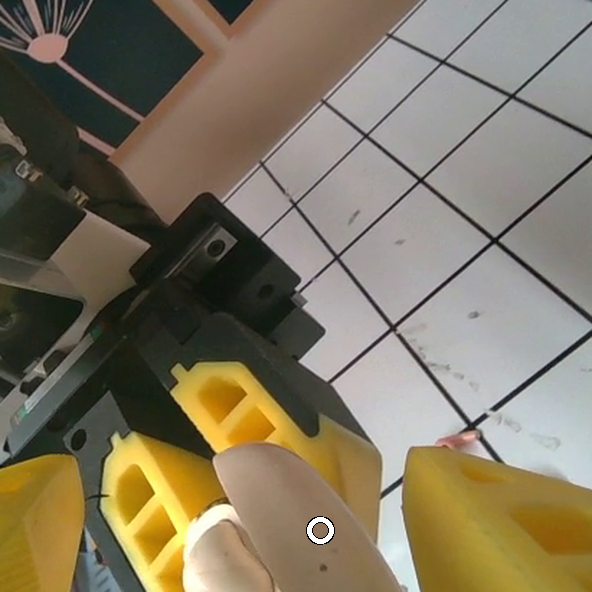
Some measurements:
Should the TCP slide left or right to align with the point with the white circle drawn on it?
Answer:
right
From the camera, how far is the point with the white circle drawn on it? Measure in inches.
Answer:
4 inches
